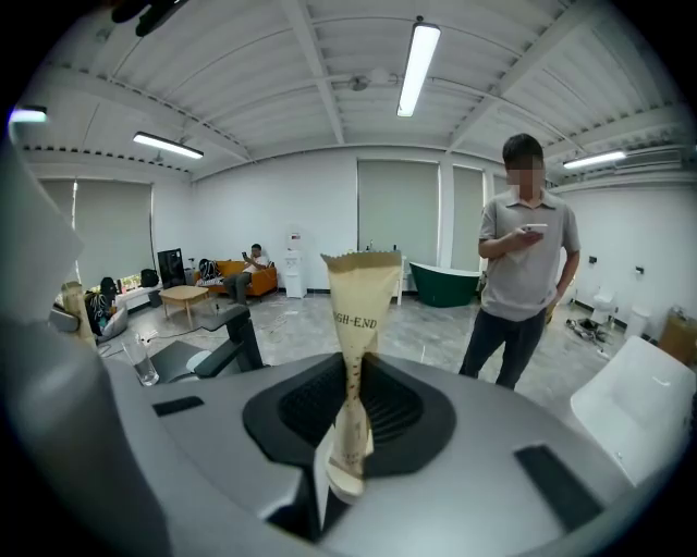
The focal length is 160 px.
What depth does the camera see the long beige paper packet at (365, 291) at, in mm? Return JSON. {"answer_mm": 100}
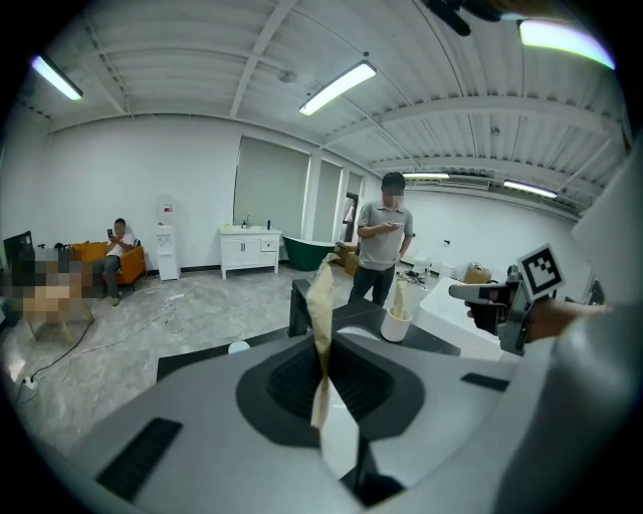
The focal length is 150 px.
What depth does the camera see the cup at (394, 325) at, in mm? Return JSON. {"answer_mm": 432}
